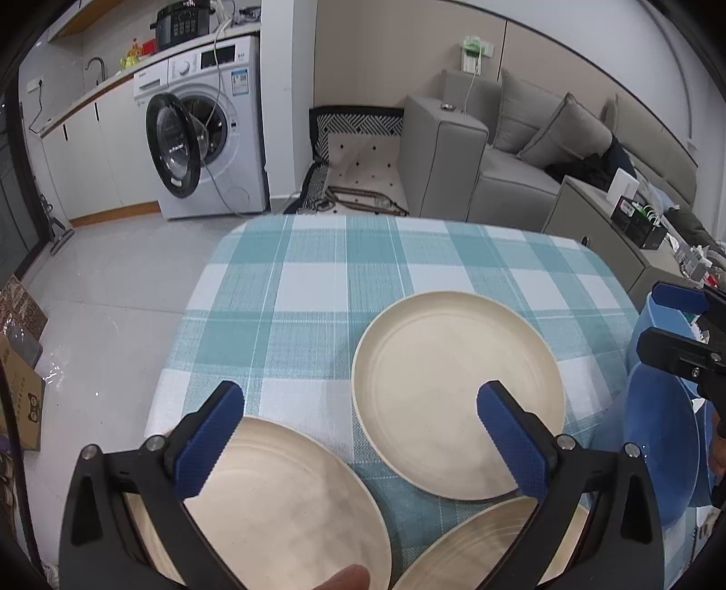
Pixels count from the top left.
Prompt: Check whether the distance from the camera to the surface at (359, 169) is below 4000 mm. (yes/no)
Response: yes

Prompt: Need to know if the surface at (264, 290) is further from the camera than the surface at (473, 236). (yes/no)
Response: no

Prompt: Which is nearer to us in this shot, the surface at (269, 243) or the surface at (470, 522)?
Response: the surface at (470, 522)

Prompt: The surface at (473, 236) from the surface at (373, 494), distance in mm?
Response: 368 mm

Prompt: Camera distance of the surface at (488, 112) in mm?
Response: 1135 mm

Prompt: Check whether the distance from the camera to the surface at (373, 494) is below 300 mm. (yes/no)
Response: yes

